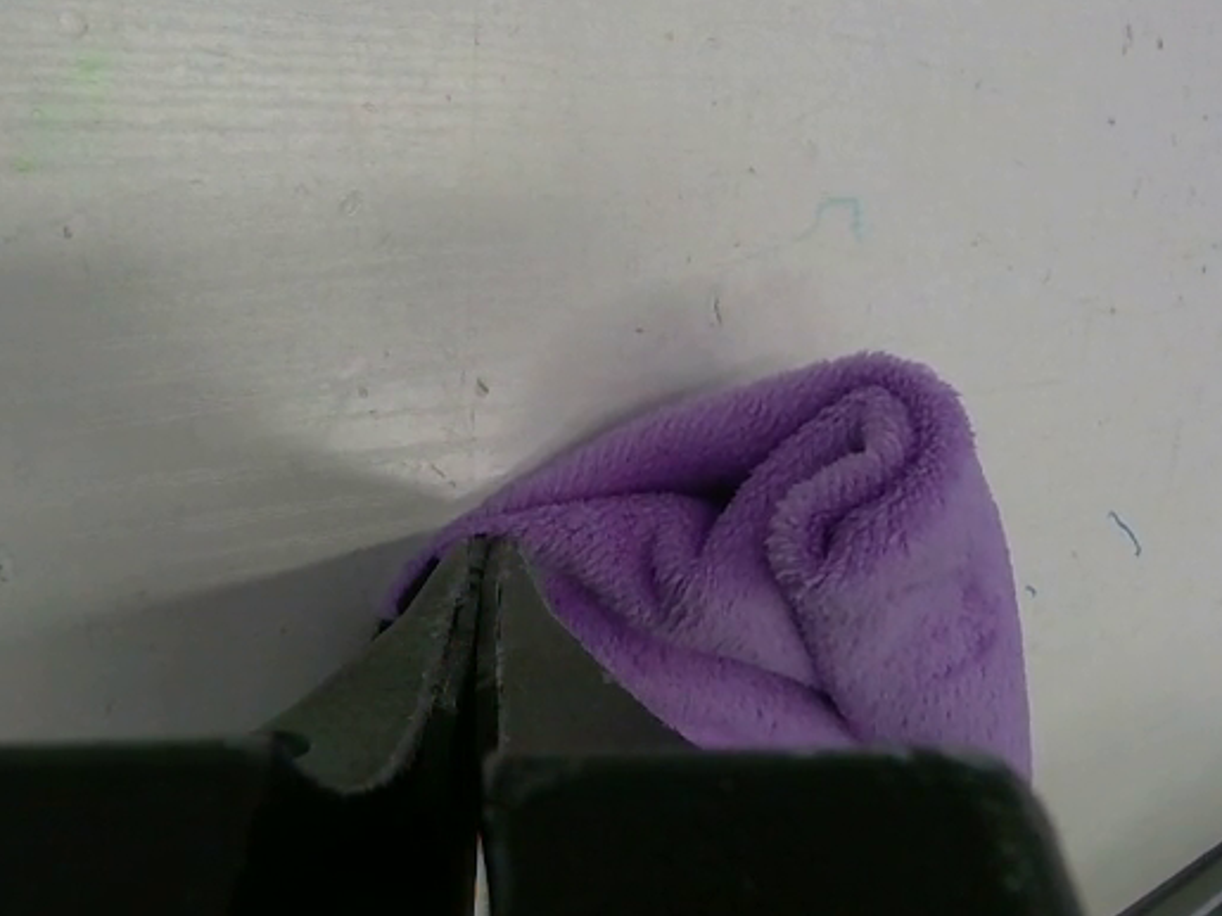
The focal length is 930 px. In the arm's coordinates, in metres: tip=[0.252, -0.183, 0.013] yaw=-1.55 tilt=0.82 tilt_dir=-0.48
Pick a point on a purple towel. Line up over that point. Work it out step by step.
Purple towel: at (772, 554)
Going straight down, the gripper lands at: (471, 536)
Gap right in the picture ~ 0.038 m
Gap up in the picture ~ 0.000 m
Picture right, in the arm's axes = (cos(yaw), sin(yaw)) = (cos(-1.55), sin(-1.55)) = (0.021, -1.000)
Picture up, in the arm's axes = (-sin(yaw), cos(yaw)) = (1.000, 0.021)
Move = gap right * picture right + gap up * picture up = 0.038 * (0.021, -1.000) + 0.000 * (1.000, 0.021) = (0.001, -0.038) m
Target = tip + move = (0.252, -0.183) + (0.001, -0.038) = (0.253, -0.221) m
Distance to move = sqrt(0.001**2 + (-0.038)**2) = 0.038 m
Lined up already (within 0.02 m)? 0.038 >= 0.02, so no
